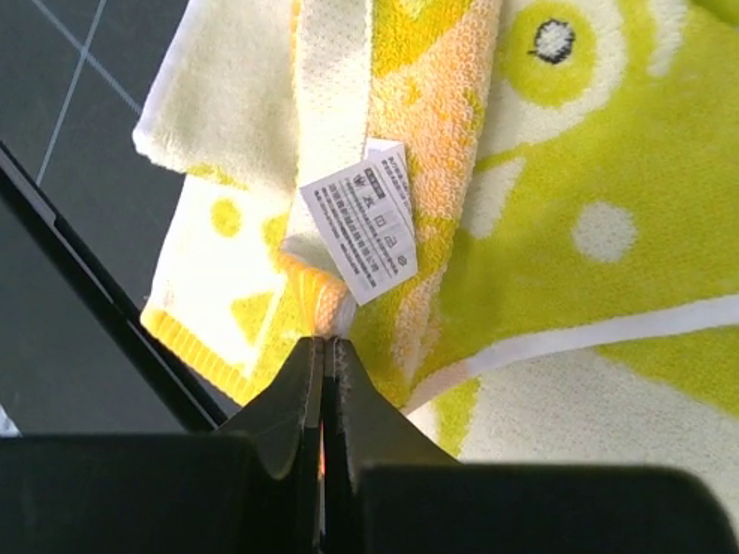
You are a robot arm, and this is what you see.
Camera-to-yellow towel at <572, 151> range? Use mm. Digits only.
140
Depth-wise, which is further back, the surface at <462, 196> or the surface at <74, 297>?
surface at <74, 297>
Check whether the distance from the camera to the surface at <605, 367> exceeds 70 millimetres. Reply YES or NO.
YES
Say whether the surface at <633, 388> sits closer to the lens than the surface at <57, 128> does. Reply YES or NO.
YES
